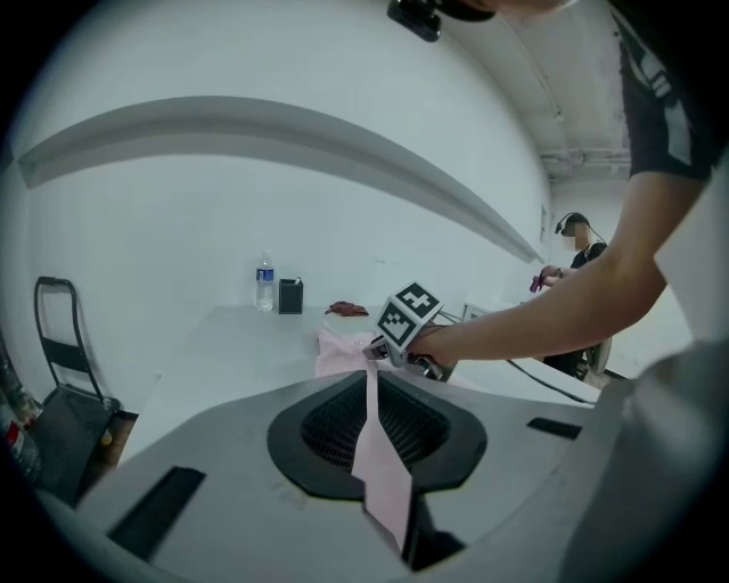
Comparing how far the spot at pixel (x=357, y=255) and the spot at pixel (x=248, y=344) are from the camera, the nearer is the spot at pixel (x=248, y=344).
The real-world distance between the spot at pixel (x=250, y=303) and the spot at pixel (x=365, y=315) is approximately 47 centimeters.
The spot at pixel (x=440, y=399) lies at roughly 7 centimeters from the camera.
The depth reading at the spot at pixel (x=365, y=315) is 71 centimeters.
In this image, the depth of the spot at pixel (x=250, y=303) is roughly 60 centimeters.
